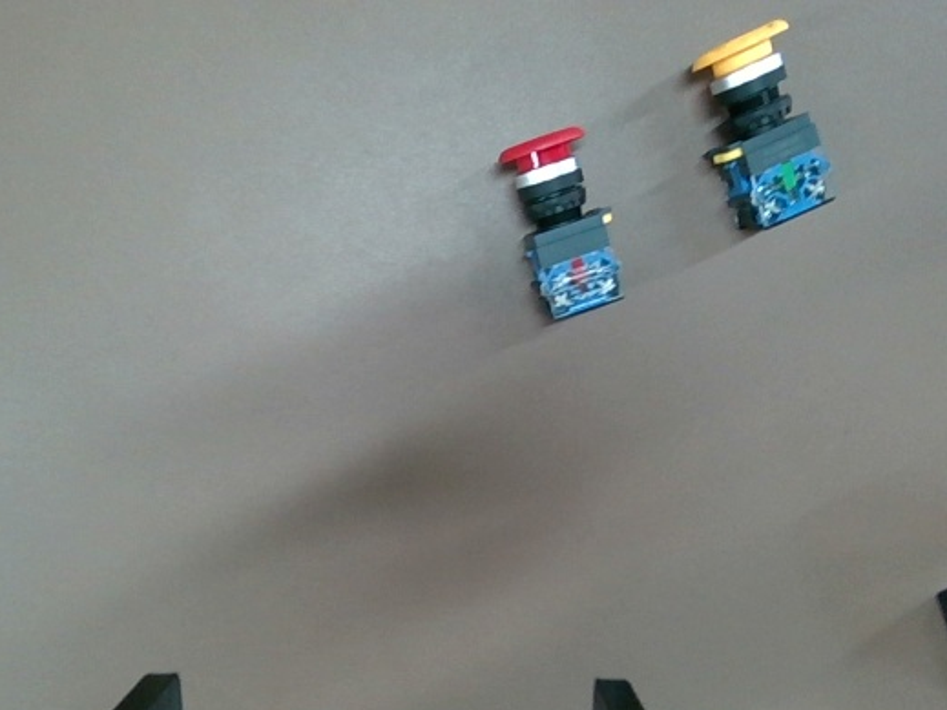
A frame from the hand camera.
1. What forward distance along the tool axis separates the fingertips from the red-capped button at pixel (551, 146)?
153mm
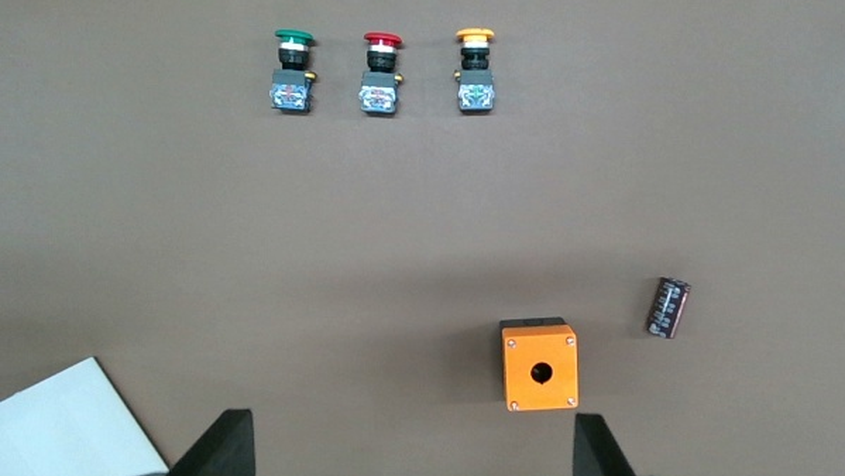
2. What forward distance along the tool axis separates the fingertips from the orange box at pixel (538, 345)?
375mm
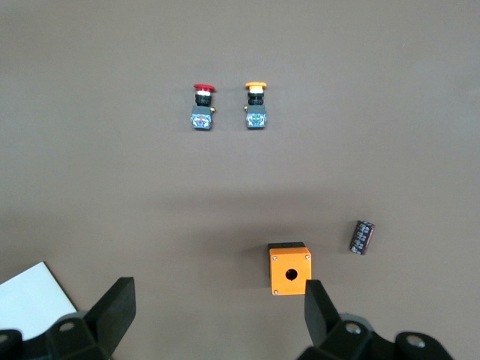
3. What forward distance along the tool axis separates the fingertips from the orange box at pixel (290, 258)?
347mm
